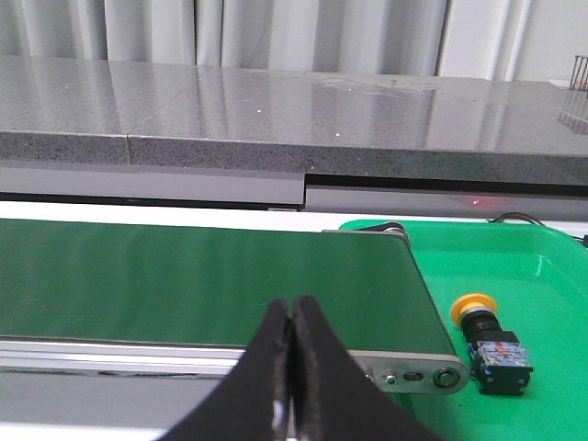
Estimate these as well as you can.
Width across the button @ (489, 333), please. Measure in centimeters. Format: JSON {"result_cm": 3.8}
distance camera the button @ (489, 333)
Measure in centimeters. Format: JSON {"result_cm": 34.6}
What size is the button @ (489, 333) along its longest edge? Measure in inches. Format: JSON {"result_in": 3.3}
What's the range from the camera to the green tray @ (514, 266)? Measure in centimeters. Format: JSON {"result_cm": 49.9}
